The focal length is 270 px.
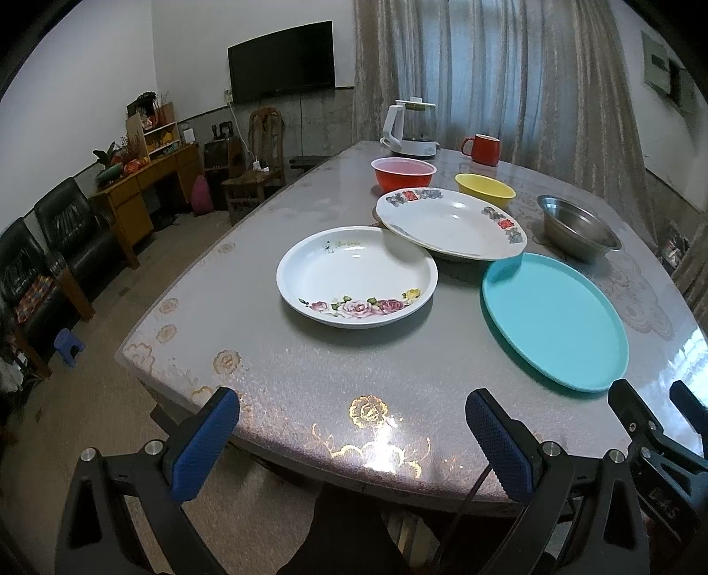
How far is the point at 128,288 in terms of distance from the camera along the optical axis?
63.30 inches

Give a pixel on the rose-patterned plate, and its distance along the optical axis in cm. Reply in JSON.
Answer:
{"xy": [356, 276], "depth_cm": 28.3}

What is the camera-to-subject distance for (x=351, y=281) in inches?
10.89

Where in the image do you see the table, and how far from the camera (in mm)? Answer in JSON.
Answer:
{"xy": [309, 380], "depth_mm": 204}

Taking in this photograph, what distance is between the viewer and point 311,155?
2.04m

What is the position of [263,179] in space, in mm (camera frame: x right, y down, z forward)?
(-681, -995, 1857)

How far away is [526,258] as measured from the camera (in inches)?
11.85

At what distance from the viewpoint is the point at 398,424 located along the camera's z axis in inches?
6.93

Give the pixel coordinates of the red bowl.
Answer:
[404, 173]

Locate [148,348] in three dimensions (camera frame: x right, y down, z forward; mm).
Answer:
(-212, 42, 224)

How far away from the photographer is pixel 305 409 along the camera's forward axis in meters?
0.19

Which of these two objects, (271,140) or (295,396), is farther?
(271,140)

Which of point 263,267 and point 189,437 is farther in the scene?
point 263,267

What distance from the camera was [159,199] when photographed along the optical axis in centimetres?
229.1

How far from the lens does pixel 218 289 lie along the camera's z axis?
0.28m

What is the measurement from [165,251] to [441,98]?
247.8 cm

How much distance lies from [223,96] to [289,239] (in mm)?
2598

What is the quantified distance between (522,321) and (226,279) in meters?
0.33

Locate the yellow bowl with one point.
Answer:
[485, 189]

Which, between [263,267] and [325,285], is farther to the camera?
[263,267]

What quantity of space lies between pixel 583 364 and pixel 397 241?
242 mm
